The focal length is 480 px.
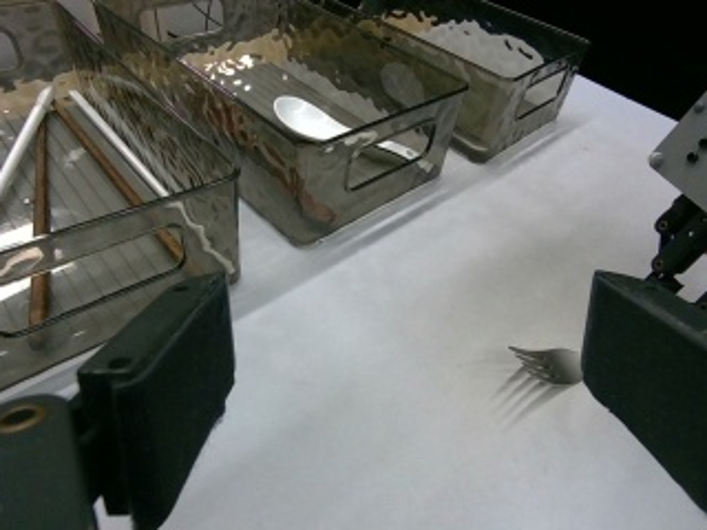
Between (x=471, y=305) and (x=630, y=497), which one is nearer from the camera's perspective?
(x=630, y=497)

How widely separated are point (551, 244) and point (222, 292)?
30.3 cm

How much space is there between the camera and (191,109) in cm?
33.1

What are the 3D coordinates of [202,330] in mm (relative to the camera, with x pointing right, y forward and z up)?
(-26, 84, -11)

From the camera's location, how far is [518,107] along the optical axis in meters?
0.389

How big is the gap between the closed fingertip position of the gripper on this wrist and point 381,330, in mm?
162

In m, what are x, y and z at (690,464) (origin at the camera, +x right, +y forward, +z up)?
(0.050, 0.069, -0.030)

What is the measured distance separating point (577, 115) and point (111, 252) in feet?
1.511

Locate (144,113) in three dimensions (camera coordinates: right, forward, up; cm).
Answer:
(-13.1, 30.4, 9.5)

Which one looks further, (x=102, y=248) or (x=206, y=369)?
(x=102, y=248)

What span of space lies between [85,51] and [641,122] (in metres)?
0.531

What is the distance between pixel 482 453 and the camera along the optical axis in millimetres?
228

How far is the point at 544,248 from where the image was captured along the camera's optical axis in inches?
13.40

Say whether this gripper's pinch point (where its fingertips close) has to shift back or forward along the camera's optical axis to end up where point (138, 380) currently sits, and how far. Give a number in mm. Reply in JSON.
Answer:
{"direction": "back", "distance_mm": 48}

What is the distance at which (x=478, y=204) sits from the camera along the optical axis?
36.7 cm

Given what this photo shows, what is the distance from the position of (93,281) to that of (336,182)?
0.486 ft

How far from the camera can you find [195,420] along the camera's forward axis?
8.2cm

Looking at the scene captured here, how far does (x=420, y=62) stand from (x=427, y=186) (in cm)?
9.2

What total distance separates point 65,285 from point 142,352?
234 millimetres

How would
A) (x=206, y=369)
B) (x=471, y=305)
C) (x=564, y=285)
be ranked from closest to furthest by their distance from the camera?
(x=206, y=369) → (x=471, y=305) → (x=564, y=285)

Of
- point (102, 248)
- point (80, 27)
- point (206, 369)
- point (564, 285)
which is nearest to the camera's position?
point (206, 369)

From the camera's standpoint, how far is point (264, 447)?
0.219m

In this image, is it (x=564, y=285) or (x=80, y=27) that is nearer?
(x=564, y=285)

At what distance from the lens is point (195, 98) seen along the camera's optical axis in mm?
318

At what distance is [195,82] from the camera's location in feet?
1.011

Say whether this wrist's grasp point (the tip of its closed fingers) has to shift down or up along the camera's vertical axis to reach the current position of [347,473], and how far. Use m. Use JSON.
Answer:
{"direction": "down", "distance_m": 0.086}

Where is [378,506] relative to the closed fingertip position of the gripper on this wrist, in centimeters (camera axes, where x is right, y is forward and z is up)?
(-0.3, 9.3, -9.7)
